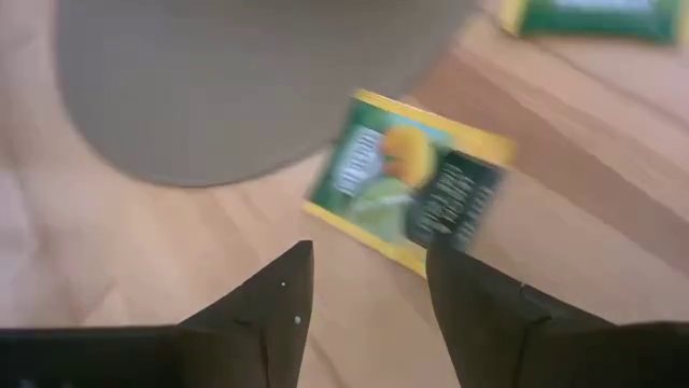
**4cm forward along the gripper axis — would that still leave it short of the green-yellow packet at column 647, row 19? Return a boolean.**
true

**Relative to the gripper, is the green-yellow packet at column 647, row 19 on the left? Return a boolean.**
false

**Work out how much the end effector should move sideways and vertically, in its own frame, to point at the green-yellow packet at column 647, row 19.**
10.5cm right; 7.2cm up

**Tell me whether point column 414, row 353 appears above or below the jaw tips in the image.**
below

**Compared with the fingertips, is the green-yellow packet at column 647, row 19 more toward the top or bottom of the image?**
top

